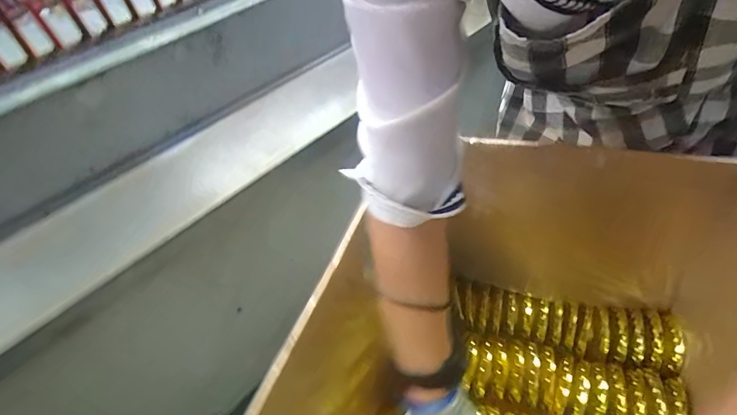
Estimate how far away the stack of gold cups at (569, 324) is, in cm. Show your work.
Opposite edges: (458, 308), (684, 345)
Real span: about 34.4 cm
Span in pixels = sqrt((684 - 458)^2 + (345 - 308)^2) = 229 px
Focal length: about 390 px
Distance = focal length * real span / span in pixels = 390 * 34.4 / 229 = 58.6 cm
